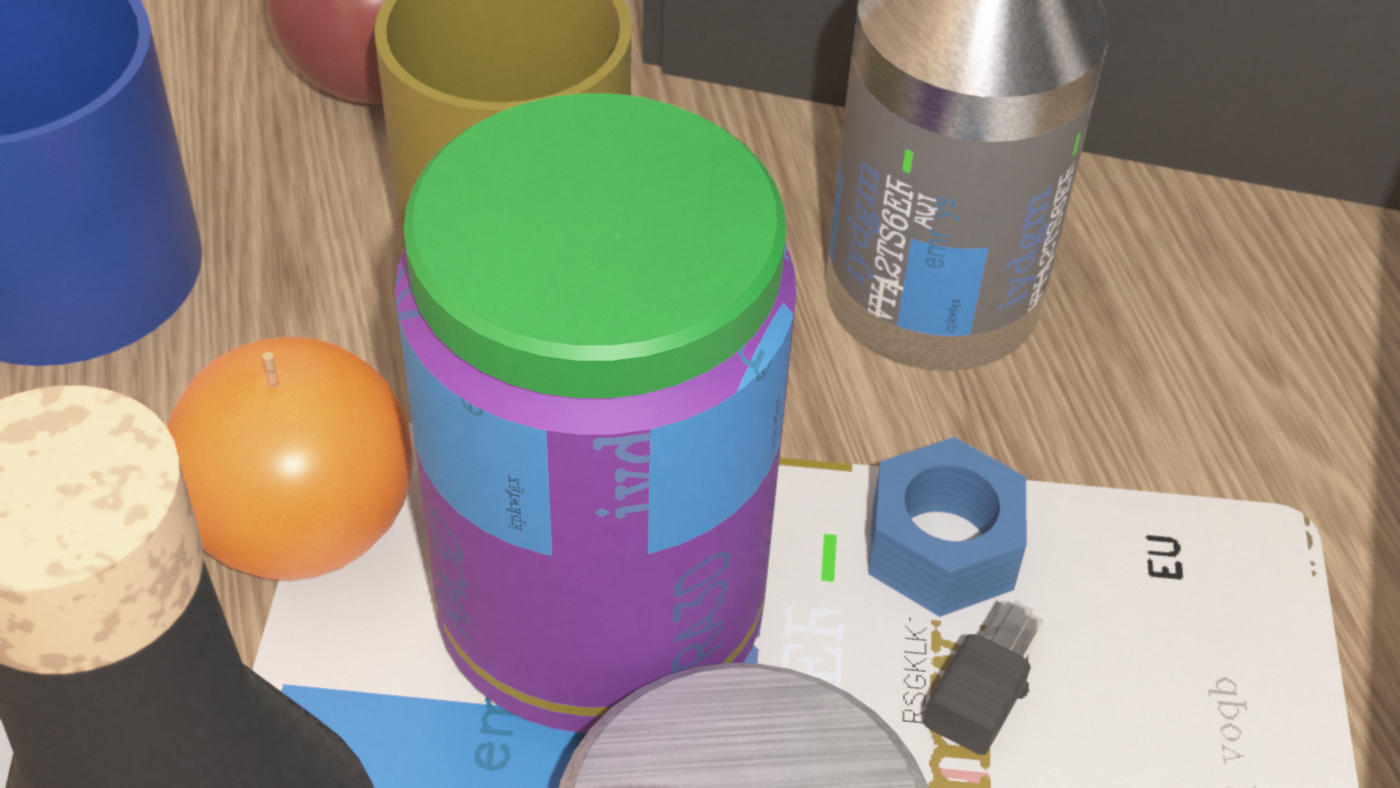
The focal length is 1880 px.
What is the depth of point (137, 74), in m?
0.492
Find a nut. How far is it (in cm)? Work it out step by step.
Pixel: (964, 496)
Endpoints: (943, 615), (955, 438)
Apparent span = √((955 - 943)² + (615 - 438)²) = 177 px
Actual span ≈ 4.8 cm
Depth = focal length × actual span / apparent span = 1880 × 4.8 / 177 = 51.0 cm
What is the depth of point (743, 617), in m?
0.450
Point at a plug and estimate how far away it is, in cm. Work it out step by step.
Pixel: (984, 679)
Endpoints: (950, 740), (1025, 605)
Apparent span = √((1025 - 950)² + (740 - 605)²) = 154 px
Actual span ≈ 4.0 cm
Depth = focal length × actual span / apparent span = 1880 × 4.0 / 154 = 48.8 cm
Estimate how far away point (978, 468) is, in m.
0.493
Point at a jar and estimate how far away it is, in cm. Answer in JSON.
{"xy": [595, 396], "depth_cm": 36.5}
